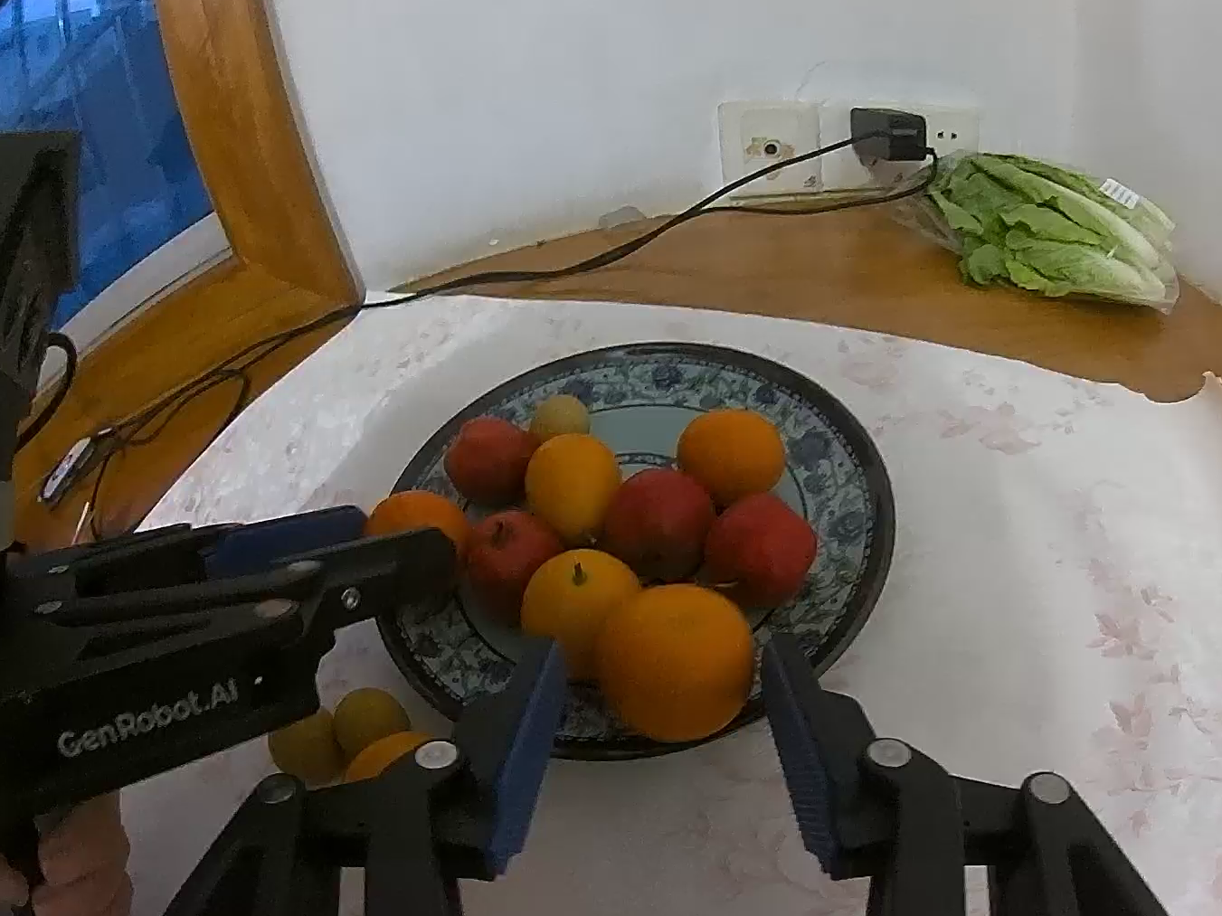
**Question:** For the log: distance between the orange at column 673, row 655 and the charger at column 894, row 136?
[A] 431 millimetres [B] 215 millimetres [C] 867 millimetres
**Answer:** [A] 431 millimetres

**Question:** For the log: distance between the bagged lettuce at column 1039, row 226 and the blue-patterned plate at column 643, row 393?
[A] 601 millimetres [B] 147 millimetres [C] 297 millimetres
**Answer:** [C] 297 millimetres

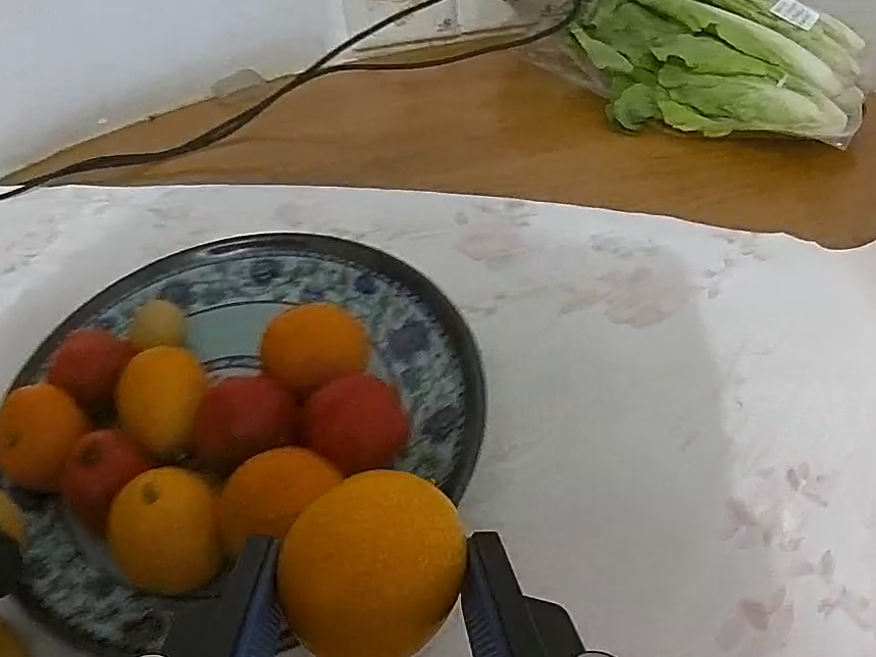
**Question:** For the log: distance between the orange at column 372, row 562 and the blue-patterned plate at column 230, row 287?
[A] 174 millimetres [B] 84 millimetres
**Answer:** [A] 174 millimetres

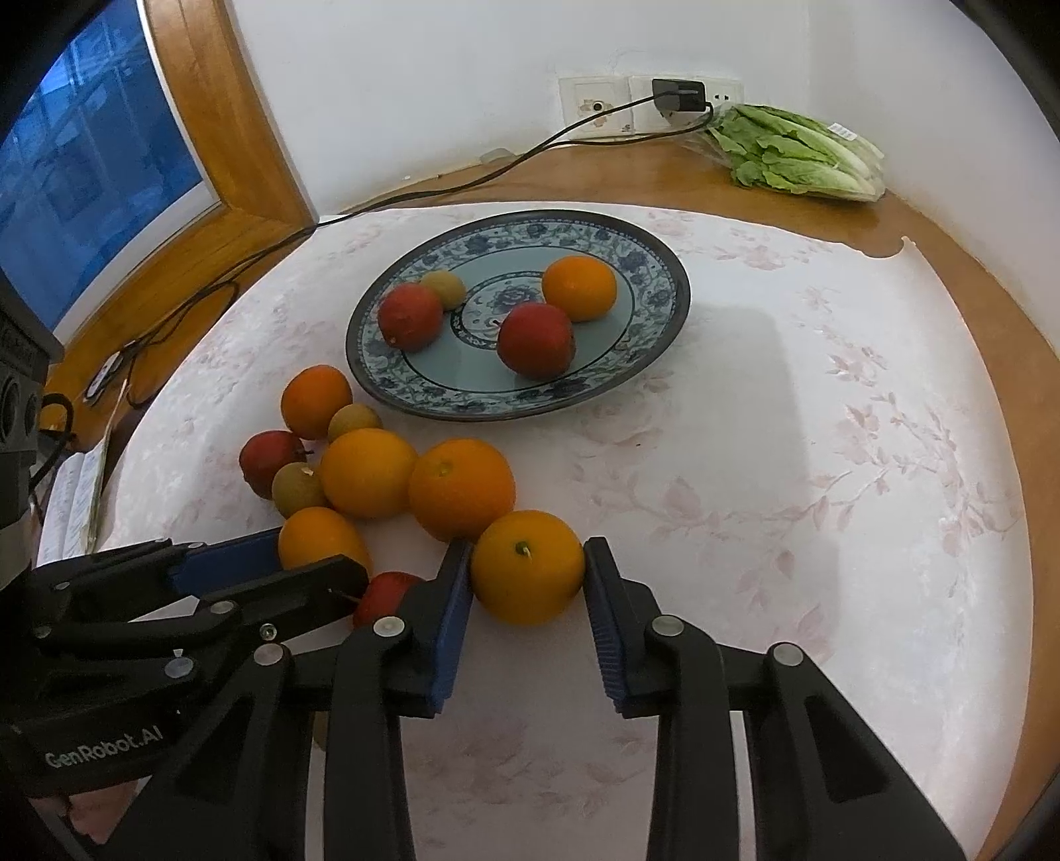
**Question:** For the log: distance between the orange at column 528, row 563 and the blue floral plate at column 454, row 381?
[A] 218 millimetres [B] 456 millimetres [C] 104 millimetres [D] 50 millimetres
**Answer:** [C] 104 millimetres

